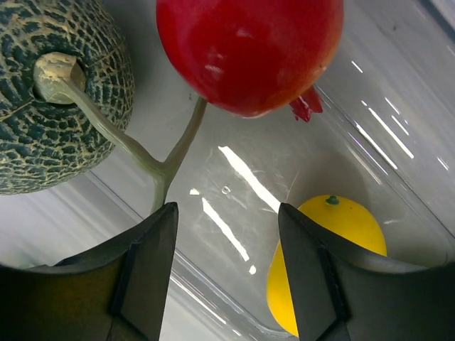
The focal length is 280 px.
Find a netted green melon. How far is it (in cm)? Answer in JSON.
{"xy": [51, 145], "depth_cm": 12.7}
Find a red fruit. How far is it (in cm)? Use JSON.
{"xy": [250, 55], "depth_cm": 9.5}
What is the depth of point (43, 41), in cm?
11.5
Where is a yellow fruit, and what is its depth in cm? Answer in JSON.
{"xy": [340, 214], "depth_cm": 15.1}
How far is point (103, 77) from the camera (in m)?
0.134
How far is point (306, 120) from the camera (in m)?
0.135
